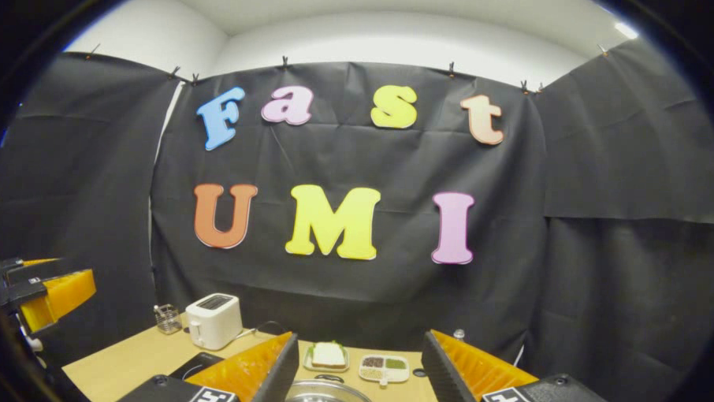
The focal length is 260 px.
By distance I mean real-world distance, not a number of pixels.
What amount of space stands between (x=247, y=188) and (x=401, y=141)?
2.216 ft

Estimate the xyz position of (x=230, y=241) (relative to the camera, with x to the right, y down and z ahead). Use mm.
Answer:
(-535, 177, 962)

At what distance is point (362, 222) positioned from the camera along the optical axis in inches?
38.64

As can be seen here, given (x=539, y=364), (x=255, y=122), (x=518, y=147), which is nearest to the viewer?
(x=539, y=364)

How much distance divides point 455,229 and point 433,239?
9.6 centimetres

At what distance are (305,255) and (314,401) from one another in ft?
2.046

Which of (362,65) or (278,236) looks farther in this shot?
(362,65)

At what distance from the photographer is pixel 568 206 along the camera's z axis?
74.4 cm

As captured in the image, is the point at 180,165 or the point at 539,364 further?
the point at 180,165

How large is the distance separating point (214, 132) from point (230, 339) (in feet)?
3.420

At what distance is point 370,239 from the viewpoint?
3.158 feet

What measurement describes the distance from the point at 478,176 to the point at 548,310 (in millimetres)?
698

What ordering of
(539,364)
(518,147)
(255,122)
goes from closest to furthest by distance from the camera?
(539,364), (518,147), (255,122)

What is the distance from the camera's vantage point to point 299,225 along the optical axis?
99.0cm

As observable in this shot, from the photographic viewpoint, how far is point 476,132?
39.00 inches

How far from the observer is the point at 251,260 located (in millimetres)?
960

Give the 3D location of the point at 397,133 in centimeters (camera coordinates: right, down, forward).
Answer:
(16.8, -32.6, 102.6)

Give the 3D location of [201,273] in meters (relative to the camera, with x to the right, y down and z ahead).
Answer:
(-0.706, 0.342, 0.941)

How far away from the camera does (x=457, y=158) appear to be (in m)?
0.981

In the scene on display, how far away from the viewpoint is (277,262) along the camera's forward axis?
95.9cm

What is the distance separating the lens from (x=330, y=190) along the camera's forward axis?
1.016m

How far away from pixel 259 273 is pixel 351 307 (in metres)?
0.409
